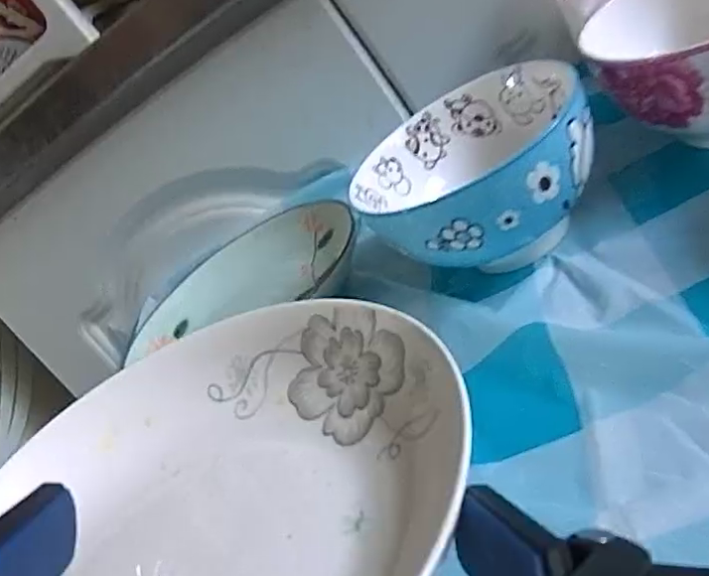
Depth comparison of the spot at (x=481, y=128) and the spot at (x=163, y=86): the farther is the spot at (x=163, y=86).
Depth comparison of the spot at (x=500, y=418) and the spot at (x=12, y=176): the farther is the spot at (x=12, y=176).
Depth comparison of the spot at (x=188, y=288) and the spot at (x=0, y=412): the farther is the spot at (x=0, y=412).
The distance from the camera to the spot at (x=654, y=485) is 7 inches.
